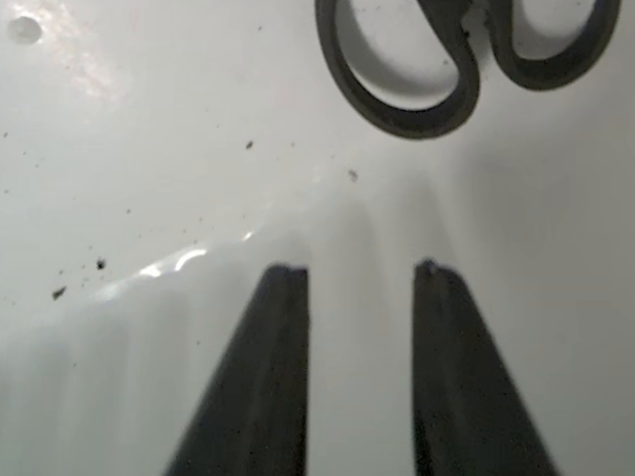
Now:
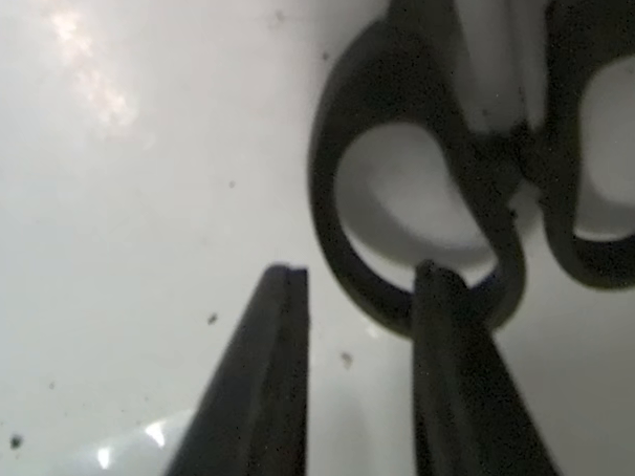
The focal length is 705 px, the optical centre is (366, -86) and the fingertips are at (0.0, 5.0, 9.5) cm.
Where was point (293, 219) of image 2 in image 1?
[308, 53]
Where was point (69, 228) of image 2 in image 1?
[139, 74]
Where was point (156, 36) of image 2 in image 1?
out of view
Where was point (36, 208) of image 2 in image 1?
[114, 59]
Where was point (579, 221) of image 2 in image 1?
[517, 44]
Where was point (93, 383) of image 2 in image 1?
[160, 207]
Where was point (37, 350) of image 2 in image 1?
[117, 181]
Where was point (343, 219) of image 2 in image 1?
[343, 50]
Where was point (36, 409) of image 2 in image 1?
[116, 233]
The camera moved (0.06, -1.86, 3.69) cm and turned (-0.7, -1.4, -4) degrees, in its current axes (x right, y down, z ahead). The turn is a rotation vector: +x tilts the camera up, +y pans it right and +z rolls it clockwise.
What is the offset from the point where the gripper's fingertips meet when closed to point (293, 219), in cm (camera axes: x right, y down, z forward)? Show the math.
Match in image 1: (308, 53)
Lens distortion: small
Without the rotation = (308, 53) rotated by (0.7, 1.4, 4) degrees = (316, 40)
Parallax in y = 40 - 219 = -179 px
Pixels from centre = 40 - (-86) = 126 px
Depth = (focal length * move down - pixels from centre * move ahead) / parallax = (705 * (-1.86) - 126 * 3.69) / (-179) = (-1311.3 - 464.94) / (-179) = -1776.24 / (-179) = 9.9 cm
Right of the camera ~ -1.0 cm
Down from the camera ~ 4.0 cm
From the fingertips = (right, down, depth) - fingertips = (-1.0, 4.0, 9.9) - (0.0, 5.0, 9.5) = (-1.0, -1.0, 0.4) cm
Between the fingers? maybe
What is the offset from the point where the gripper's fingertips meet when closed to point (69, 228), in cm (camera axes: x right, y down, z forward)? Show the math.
Match in image 1: (139, 74)
Lens distortion: small
Without the rotation = (139, 74) rotated by (0.7, 1.4, 4) degrees = (148, 48)
Parallax in y = 48 - 228 = -180 px
Pixels from centre = 48 - (-86) = 134 px
Depth = (focal length * move down - pixels from centre * move ahead) / parallax = (705 * (-1.86) - 134 * 3.69) / (-180) = (-1311.3 - 494.46) / (-180) = -1805.76 / (-180) = 10.0 cm
Right of the camera ~ -4.2 cm
Down from the camera ~ 4.2 cm
From the fingertips = (right, down, depth) - fingertips = (-4.2, 4.2, 10.0) - (0.0, 5.0, 9.5) = (-4.2, -0.8, 0.5) cm
Between the fingers? maybe
